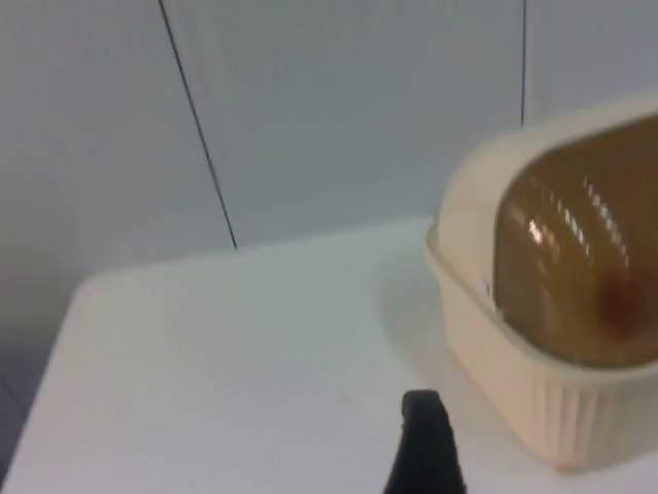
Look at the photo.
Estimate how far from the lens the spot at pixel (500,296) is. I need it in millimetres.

Roughly 481 mm from the viewpoint.

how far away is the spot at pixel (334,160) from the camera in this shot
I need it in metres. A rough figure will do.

About 0.80 m.

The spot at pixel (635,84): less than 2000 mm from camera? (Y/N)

Y.

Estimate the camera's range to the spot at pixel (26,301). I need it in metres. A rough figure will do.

It's 0.86 m away.

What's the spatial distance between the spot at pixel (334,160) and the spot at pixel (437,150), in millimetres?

Around 133 mm, point to point.

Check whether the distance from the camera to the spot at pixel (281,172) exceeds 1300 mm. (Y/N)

N.

